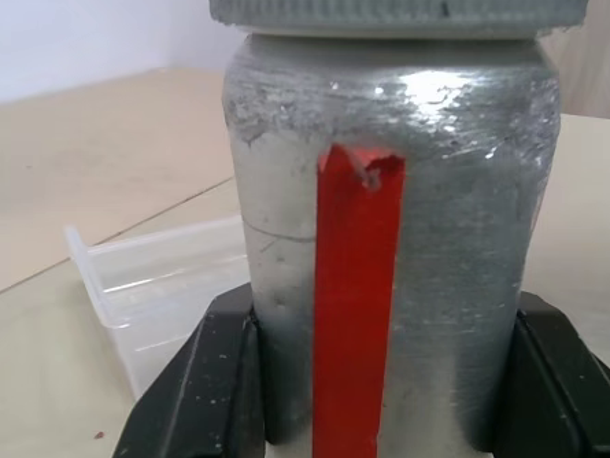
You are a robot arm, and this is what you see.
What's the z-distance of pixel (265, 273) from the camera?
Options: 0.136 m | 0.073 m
0.073 m
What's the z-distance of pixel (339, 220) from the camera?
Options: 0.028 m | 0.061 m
0.061 m
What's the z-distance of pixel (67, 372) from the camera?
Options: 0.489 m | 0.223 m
0.223 m
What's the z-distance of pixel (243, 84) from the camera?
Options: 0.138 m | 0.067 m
0.067 m
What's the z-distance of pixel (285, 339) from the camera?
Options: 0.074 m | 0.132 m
0.074 m
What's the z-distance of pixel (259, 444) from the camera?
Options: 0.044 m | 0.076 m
0.076 m
